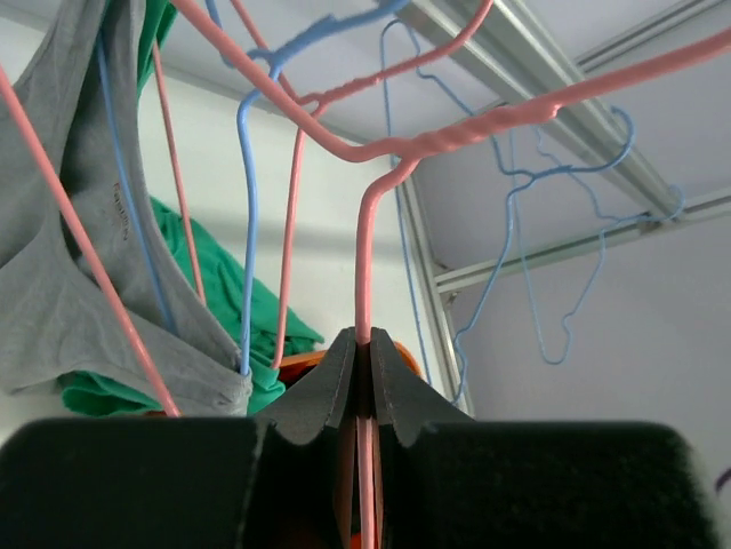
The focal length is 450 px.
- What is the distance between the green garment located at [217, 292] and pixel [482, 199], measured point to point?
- about 67.8cm
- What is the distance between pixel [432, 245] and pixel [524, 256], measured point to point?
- about 28.0cm
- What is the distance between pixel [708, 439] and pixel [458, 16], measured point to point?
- about 88.2cm
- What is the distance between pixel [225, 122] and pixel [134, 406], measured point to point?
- about 47.8cm
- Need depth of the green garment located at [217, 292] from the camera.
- about 56.3cm
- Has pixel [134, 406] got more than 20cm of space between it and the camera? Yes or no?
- yes
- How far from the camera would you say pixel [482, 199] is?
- about 102.6cm
